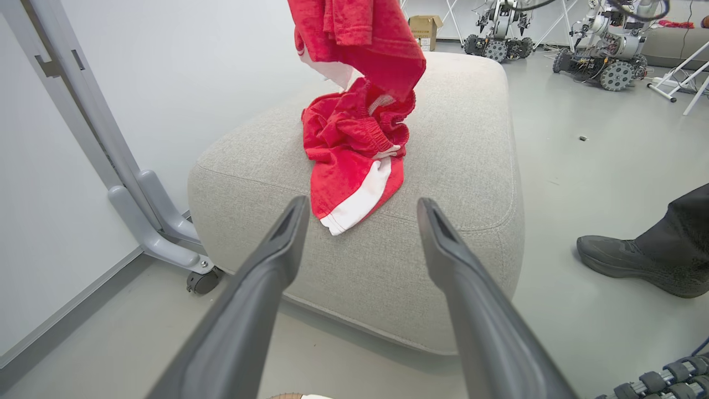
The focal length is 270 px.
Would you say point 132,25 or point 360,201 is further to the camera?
point 132,25

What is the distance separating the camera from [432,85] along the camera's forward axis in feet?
2.265

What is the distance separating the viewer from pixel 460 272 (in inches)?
3.10

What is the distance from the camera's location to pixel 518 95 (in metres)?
1.921

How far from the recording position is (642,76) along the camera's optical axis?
1913mm

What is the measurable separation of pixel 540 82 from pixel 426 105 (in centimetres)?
232.7

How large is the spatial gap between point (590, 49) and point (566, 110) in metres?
1.015

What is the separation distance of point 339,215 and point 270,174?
146 mm

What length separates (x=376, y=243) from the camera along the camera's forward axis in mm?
364

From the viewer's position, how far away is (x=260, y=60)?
0.924 meters

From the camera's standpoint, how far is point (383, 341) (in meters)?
0.571

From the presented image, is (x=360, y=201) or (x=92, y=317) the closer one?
(x=360, y=201)

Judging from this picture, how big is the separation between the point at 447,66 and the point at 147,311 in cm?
108.6

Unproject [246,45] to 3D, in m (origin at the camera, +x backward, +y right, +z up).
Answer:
(-0.858, -0.354, 0.539)

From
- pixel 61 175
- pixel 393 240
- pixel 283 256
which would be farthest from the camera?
pixel 61 175

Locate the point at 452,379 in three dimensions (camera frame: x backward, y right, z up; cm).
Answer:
(-51.1, 18.8, -32.4)

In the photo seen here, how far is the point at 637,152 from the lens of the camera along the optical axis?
1.197 metres

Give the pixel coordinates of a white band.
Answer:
(362,198)

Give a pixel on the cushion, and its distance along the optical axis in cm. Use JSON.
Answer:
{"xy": [460, 144], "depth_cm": 43.8}
